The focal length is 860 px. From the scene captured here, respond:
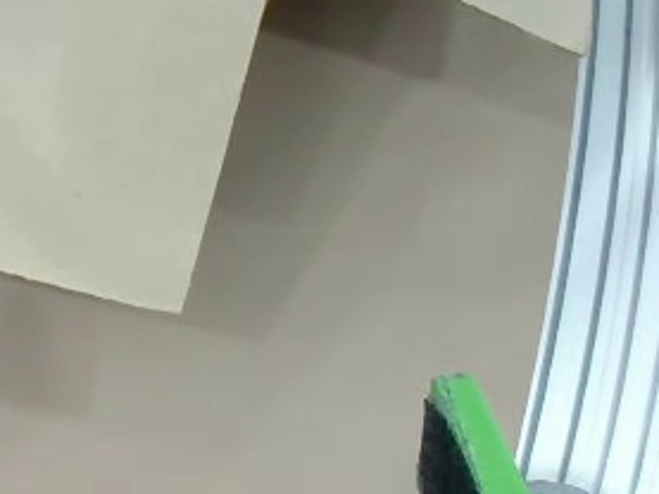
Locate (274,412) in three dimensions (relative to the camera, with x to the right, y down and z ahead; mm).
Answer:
(-22, 70, 360)

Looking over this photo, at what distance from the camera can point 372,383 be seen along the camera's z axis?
1.224ft

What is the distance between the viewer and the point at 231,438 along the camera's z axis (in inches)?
13.92

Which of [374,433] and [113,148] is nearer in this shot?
[113,148]

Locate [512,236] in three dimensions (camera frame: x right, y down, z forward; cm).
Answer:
(8.7, -0.4, 40.2)

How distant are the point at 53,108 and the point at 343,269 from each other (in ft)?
0.495

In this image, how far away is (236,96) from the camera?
0.291 metres

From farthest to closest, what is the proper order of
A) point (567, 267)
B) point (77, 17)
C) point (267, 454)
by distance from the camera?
point (567, 267)
point (267, 454)
point (77, 17)

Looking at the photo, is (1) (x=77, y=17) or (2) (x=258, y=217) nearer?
(1) (x=77, y=17)

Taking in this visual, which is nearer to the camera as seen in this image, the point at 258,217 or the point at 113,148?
the point at 113,148

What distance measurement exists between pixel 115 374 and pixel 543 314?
0.198 metres

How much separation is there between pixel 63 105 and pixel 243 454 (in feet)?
0.537

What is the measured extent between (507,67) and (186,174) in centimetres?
19.6

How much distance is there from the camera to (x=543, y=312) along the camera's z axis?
0.401 metres

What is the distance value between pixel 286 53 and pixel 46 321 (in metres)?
0.161

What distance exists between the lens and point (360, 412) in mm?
370

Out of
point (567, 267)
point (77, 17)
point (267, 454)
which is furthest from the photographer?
point (567, 267)

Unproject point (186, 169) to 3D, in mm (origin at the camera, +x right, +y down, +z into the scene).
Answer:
(-49, -26, 293)

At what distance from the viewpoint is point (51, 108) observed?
0.280m

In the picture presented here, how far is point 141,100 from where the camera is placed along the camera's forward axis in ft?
0.935

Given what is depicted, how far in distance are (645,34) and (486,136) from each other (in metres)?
0.303

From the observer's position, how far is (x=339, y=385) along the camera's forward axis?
36.9cm

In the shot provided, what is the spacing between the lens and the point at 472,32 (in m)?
0.415
